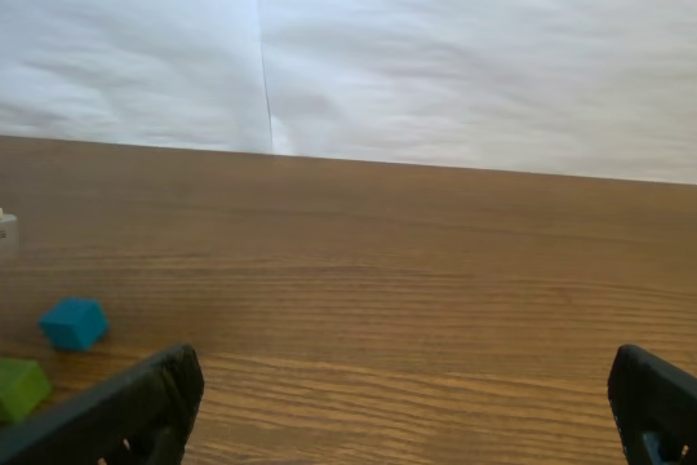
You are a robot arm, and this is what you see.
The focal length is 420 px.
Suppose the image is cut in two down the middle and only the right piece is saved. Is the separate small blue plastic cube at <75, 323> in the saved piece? no
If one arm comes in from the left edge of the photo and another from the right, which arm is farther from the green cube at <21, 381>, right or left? right
